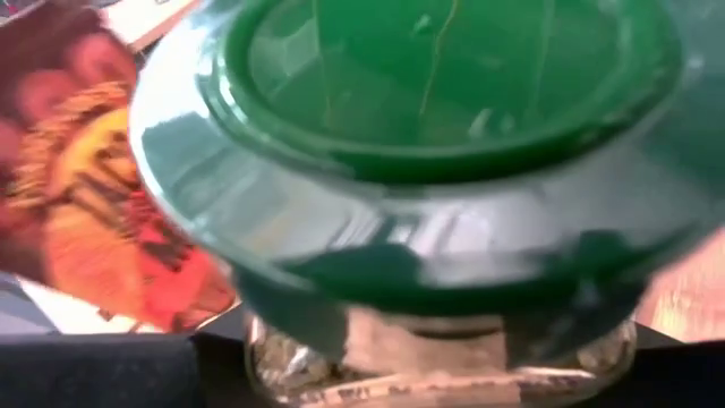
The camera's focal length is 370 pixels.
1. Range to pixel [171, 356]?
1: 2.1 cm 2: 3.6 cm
2
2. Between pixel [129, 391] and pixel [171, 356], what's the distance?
0.6 cm.
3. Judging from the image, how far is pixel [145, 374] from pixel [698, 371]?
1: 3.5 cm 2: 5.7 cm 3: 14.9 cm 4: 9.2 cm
2
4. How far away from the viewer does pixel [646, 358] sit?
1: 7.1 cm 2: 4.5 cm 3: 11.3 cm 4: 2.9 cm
2
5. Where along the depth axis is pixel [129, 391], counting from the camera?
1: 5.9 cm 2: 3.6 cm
2
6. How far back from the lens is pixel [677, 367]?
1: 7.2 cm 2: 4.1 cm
2
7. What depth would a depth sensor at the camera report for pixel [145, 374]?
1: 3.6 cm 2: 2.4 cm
1
